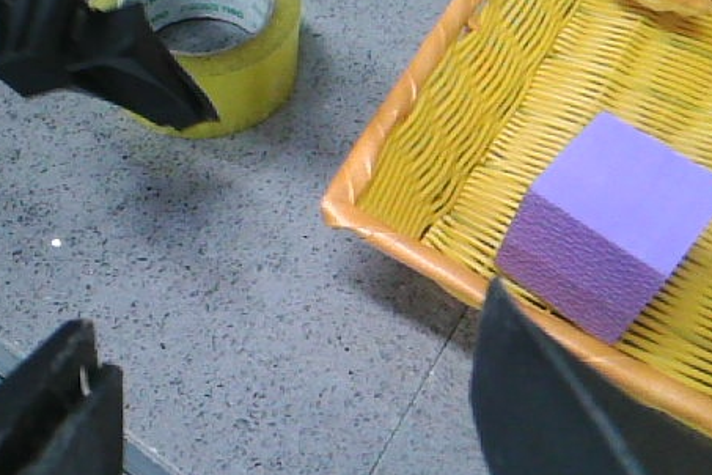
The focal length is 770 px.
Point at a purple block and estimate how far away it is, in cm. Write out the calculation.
Position in the image: (607, 222)
Edges: (550, 301), (663, 145)
Size in the image = √((663 - 550)² + (301 - 145)²) = 193 px
Actual size ≈ 8.1 cm
Distance from the camera = focal length × actual size / size in the image = 770 × 8.1 / 193 = 32.3 cm
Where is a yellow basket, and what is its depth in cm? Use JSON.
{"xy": [535, 49], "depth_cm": 43.3}
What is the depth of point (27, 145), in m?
0.406
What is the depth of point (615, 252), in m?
0.296
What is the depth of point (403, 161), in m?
0.342
